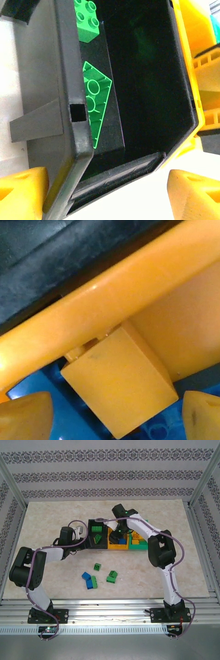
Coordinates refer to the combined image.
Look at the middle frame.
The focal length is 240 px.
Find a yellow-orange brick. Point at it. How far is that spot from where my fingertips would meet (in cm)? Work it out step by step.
Where the fingertips would meet: at (118, 403), depth ≈ 9.3 cm
Yellow-orange brick: at (116, 380), depth ≈ 9.4 cm
Forward = object depth - fingertip depth = 9.4 - 9.3 = 0.1 cm
Right of the fingertips ≈ -0.1 cm
Down from the fingertips ≈ -0.9 cm
Total distance = sqrt(forward^2 + right^2 + down^2) = sqrt(0.1^2 + (-0.1)^2 + (-0.9)^2) = 0.9 cm
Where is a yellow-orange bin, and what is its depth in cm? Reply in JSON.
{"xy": [123, 294], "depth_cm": 5.0}
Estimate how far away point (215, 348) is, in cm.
12.0
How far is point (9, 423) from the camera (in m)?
0.067
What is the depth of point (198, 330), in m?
0.119
